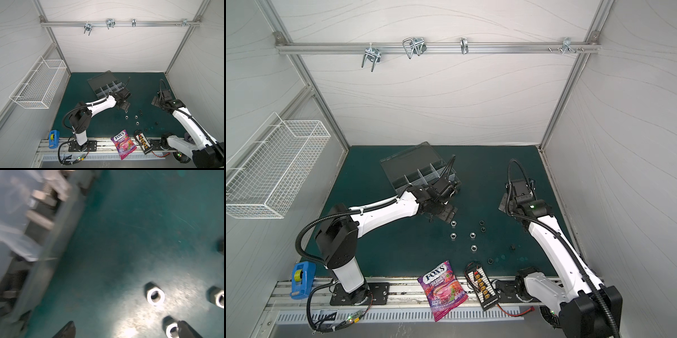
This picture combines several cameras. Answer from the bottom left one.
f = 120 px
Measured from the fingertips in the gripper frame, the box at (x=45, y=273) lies 3.9 inches to the left, 0.4 inches up and 2.6 inches forward.
